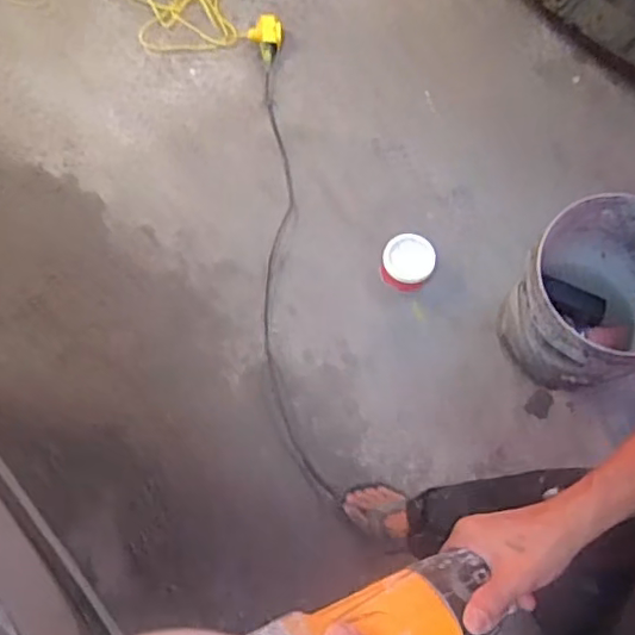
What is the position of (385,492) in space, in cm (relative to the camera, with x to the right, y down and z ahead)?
(13.2, 34.1, 131.2)

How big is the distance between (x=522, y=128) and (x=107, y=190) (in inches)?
37.55

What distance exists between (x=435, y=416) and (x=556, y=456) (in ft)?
0.815

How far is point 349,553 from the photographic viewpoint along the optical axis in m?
1.230

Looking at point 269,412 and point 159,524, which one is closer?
point 159,524

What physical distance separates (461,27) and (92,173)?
0.955m

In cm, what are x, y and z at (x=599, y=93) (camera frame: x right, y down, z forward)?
(64.5, -51.0, 160.5)

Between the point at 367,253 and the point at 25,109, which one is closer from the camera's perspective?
the point at 367,253

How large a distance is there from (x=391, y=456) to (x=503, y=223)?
1.838ft

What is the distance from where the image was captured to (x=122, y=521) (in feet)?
4.026

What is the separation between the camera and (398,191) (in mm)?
1545

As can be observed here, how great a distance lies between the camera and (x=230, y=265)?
1.495m

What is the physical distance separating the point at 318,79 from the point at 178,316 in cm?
67.3

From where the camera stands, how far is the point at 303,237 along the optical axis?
1498mm

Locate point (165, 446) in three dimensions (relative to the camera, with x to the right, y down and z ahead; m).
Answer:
(-0.301, 0.254, 1.326)

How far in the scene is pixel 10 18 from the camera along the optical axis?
1.714 m

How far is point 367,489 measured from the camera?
1.313 metres

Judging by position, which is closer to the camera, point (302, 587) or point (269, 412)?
point (302, 587)

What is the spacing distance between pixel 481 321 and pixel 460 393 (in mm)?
159

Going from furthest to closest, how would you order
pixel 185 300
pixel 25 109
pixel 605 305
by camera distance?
pixel 25 109, pixel 185 300, pixel 605 305

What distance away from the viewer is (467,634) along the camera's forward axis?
48.1 cm

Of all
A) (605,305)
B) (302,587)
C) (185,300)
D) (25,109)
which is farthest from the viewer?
(25,109)

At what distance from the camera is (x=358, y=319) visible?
4.674ft
